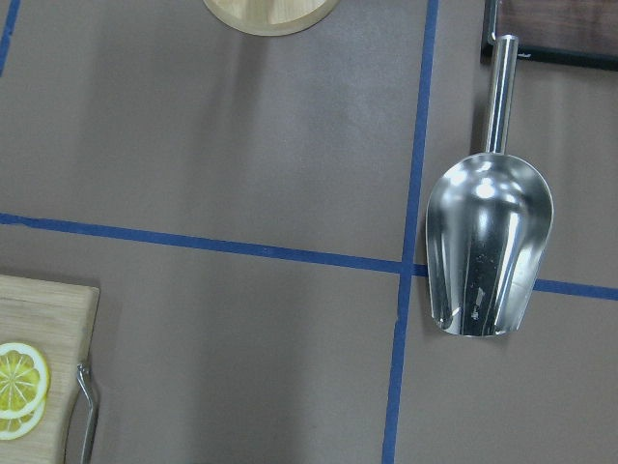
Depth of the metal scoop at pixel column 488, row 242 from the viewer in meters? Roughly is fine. 0.35 m
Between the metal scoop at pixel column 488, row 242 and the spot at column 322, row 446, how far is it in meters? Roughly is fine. 0.21 m
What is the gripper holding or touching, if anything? Nothing that can be seen; no gripper is clearly in view.
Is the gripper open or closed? I can't tell, because no gripper fingers are clearly visible in the photo.
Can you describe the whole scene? A shiny metal scoop lies on a grey-brown surface marked with crossing blue lines. At the lower left is part of a wooden board with a yellow citrus slice design and a thin metal piece beside it. Parts of a round, light wooden object and a dark brown object show along the top edge.
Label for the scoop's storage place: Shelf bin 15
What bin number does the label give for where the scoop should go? The label says the scoop should go in bin 15.
